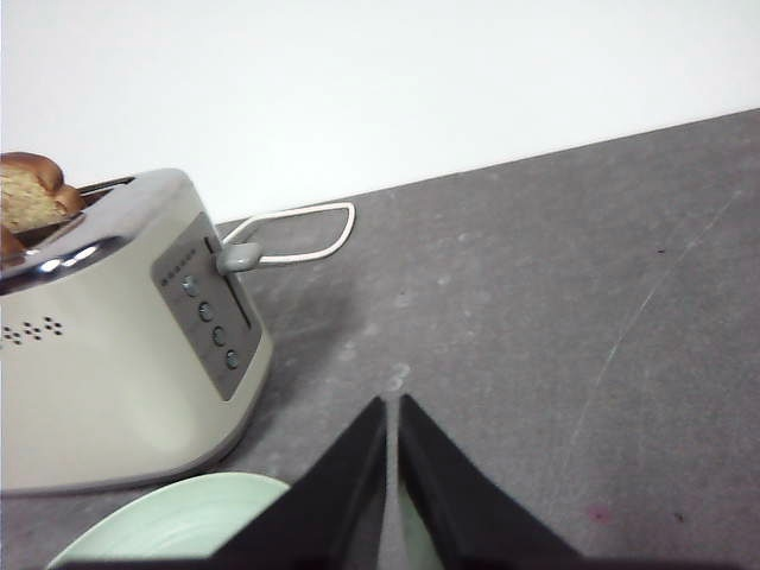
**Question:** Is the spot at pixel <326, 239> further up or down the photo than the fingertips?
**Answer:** up

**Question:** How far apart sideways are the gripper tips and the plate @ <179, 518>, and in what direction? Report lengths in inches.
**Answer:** left 5.2 inches

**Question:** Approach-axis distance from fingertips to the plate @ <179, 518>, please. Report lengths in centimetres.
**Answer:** about 15.7 centimetres

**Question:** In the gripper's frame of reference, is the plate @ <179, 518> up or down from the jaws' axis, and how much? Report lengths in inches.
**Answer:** down 7.4 inches

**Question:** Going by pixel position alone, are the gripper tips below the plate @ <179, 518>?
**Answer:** no

